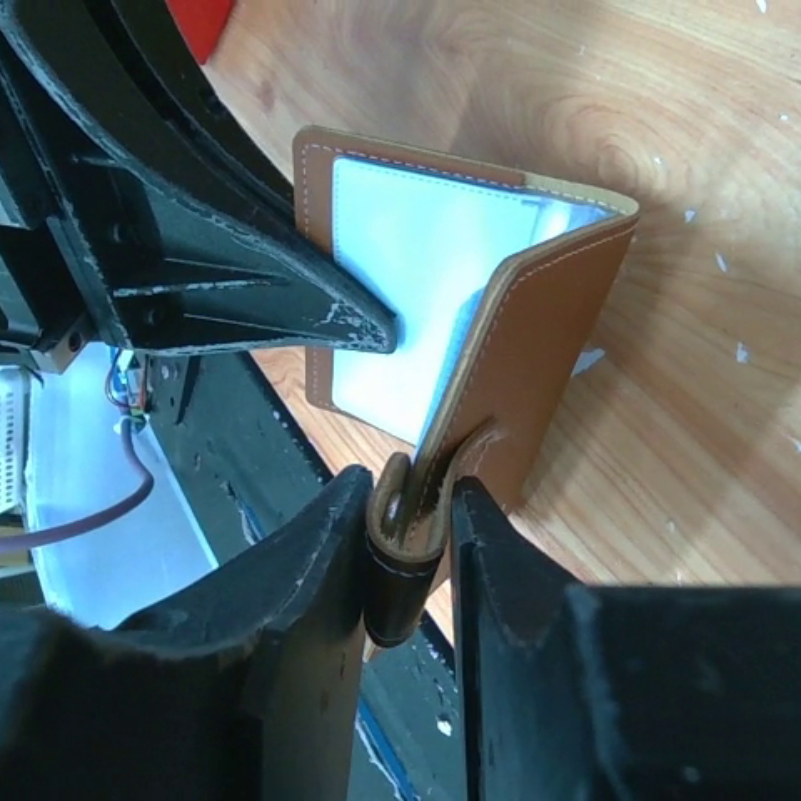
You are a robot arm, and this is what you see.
**Question:** Toward which side of the picture must the brown cover seen at x=546, y=292 be pushed to come into line with the gripper?
**Answer:** left

**Question:** Can you tell me which way the gripper should slide sideways to line up with the card holder seen at x=483, y=242?
**Answer:** right

